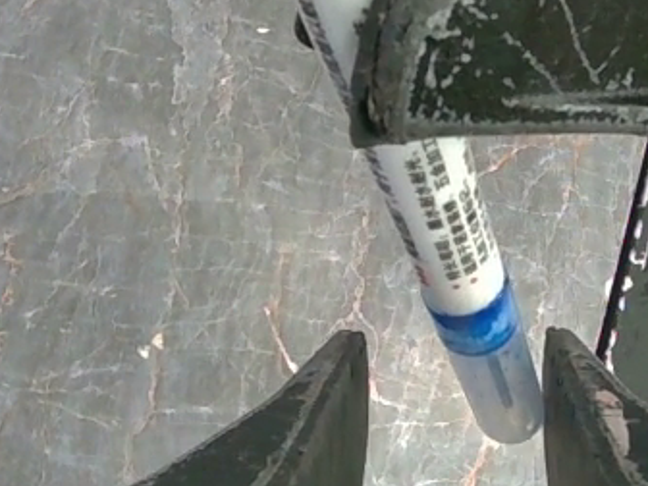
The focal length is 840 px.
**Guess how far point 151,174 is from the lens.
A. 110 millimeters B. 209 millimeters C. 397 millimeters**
C. 397 millimeters

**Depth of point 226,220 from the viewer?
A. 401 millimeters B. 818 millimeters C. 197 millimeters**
A. 401 millimeters

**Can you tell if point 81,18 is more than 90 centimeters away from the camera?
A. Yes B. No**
B. No

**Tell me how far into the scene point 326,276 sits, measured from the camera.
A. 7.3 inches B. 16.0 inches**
B. 16.0 inches

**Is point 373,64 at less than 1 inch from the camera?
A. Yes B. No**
B. No

